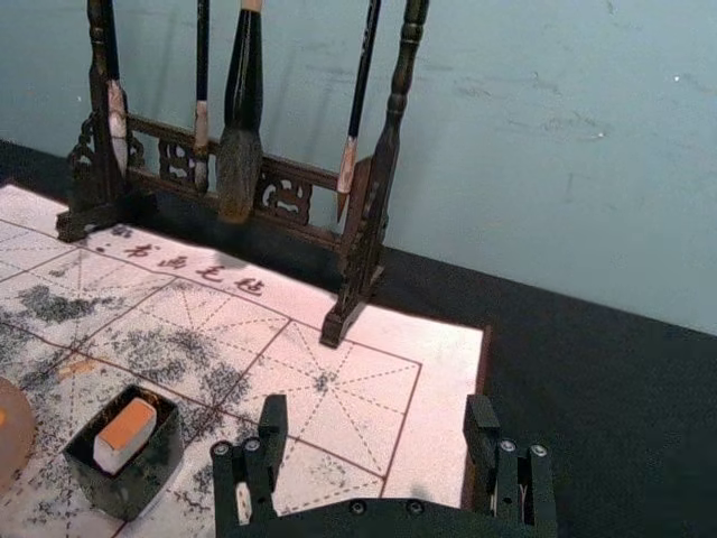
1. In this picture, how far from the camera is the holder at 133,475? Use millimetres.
Its depth is about 176 mm.
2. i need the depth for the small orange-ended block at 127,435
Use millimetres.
The depth is 166 mm.
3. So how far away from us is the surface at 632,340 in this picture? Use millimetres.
The surface at 632,340 sits about 377 mm away.
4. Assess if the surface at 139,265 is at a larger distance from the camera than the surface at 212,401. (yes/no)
yes
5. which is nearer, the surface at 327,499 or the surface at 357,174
The surface at 327,499 is nearer the lens.
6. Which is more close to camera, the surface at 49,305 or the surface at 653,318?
The surface at 49,305, I think.
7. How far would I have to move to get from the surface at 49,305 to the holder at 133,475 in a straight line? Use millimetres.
Just about 184 mm.
